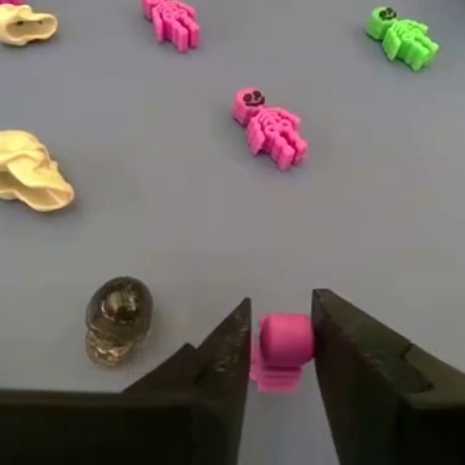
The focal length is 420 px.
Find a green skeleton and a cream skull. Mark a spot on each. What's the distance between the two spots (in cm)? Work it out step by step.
Green skeleton: pixel (407, 44), depth ≈ 18.5 cm
Cream skull: pixel (14, 167), depth ≈ 12.9 cm
Offset in the image plane ≈ 15.9 cm
Depth offset = 18.5 - 12.9 = 5.6 cm
Total distance = √(offset in the image plane² + depth offset²) = √(15.9² + 5.6²) = 16.9 cm
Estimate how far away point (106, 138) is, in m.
0.157
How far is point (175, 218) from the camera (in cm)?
14.3
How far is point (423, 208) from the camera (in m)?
0.155
